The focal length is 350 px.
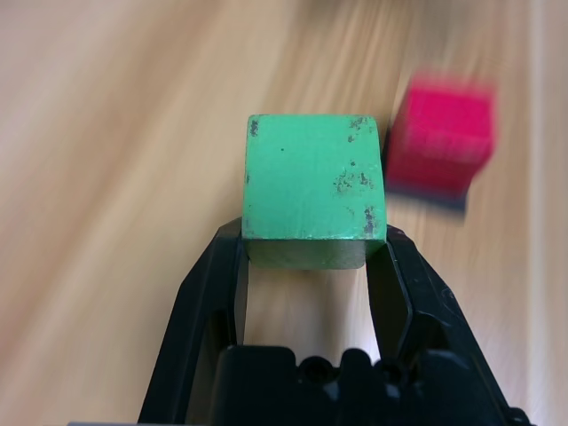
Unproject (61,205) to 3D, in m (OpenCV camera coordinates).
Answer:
(-0.117, -0.005, 0.182)

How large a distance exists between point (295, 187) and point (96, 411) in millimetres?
126

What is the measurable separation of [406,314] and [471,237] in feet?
0.356

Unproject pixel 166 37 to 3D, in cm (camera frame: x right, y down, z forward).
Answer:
(-8.0, -12.0, 23.4)

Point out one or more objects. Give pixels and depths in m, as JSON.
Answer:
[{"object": "scuffed matte green cube", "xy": [314, 177], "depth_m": 0.095}]

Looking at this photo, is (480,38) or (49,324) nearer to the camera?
(49,324)

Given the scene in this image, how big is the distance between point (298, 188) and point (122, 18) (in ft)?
0.761

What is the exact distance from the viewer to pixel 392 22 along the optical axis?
0.233 metres

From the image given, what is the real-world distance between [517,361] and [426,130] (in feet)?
0.340

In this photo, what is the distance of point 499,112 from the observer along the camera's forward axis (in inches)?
7.82

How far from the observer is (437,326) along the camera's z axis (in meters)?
0.075

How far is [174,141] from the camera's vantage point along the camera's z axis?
0.197 metres

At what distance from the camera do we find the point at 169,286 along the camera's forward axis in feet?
0.530

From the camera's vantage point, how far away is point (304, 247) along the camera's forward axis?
0.317 feet

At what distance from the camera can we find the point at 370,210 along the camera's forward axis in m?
0.092

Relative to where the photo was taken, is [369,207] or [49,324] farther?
[49,324]

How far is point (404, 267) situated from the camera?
89mm

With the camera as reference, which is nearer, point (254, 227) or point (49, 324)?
point (254, 227)
